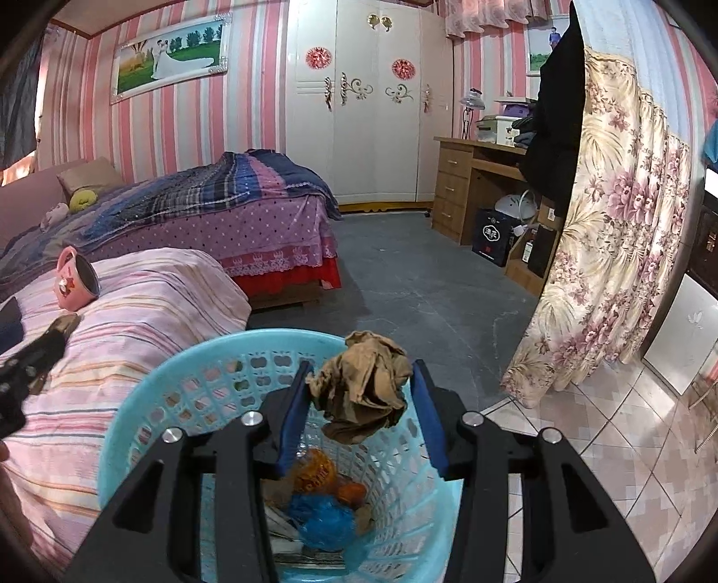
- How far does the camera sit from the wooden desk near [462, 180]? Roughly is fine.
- I'd say 5 feet.
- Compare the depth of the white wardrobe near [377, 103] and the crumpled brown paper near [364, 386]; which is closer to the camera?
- The crumpled brown paper is closer.
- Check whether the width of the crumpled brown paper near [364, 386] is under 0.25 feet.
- yes
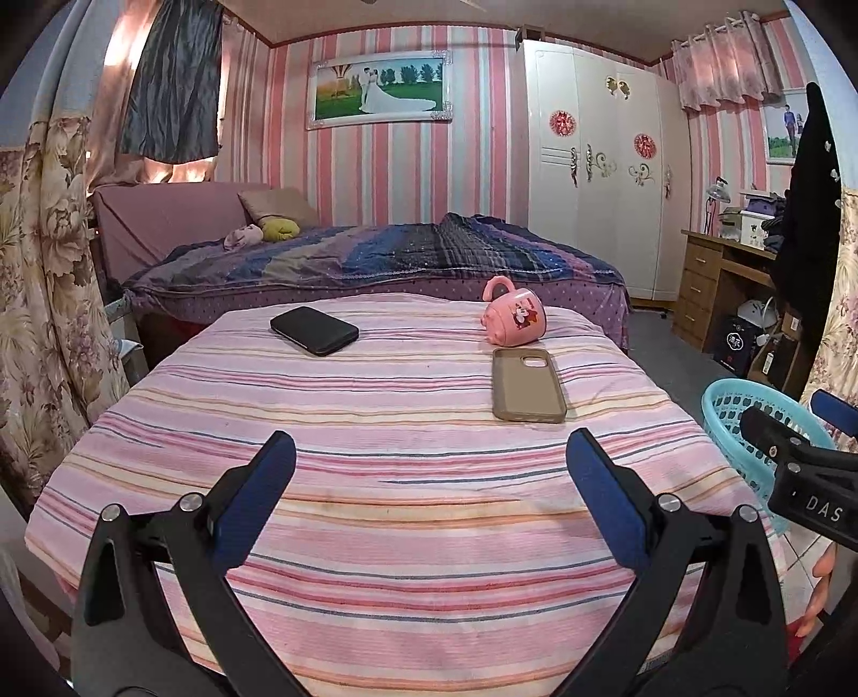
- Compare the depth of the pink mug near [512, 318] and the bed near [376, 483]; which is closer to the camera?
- The bed is closer.
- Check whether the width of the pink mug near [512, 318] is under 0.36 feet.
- yes
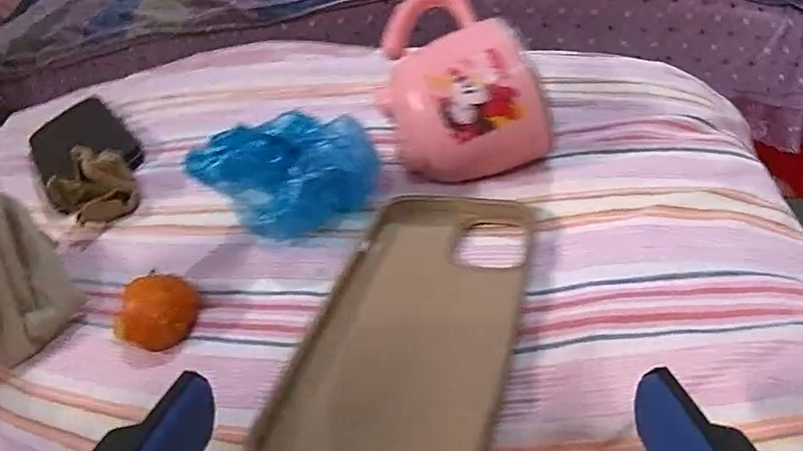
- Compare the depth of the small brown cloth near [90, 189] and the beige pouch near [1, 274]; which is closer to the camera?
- The beige pouch is closer.
